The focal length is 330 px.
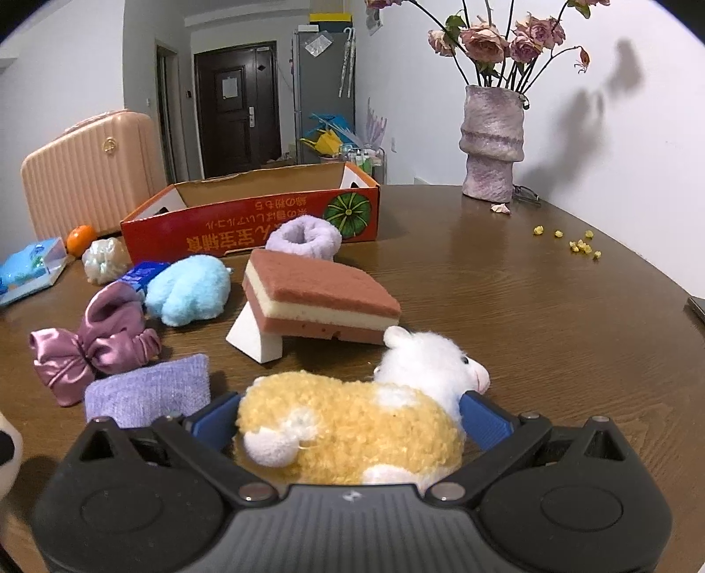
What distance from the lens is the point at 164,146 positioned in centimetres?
282.3

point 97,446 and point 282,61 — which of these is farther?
point 282,61

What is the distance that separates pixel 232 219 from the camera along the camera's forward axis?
351mm

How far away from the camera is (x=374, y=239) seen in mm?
405

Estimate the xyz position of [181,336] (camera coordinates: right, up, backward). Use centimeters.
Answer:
(-14.6, -1.5, -25.2)

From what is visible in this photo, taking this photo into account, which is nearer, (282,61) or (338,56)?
(338,56)

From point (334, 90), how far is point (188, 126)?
221.3cm

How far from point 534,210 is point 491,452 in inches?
25.73

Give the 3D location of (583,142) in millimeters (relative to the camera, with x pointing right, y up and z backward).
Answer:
(493, 377, -497)

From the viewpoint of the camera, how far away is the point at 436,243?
1.323 ft

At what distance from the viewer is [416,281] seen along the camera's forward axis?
1.057 feet

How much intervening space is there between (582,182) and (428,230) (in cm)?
44.0

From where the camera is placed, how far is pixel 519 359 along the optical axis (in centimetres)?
22.7

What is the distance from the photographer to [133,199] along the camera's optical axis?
1.549 ft

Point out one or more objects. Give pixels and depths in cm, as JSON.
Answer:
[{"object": "pink-and-cream layered sponge", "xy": [317, 303], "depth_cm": 19.5}, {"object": "lilac knit pouch", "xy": [147, 392], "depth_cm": 15.2}, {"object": "yellow-and-white plush sheep", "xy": [357, 423], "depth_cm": 10.4}]

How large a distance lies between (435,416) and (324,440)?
0.039m

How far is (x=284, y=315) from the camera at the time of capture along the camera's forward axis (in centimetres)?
18.8

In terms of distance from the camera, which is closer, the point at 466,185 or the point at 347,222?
the point at 347,222
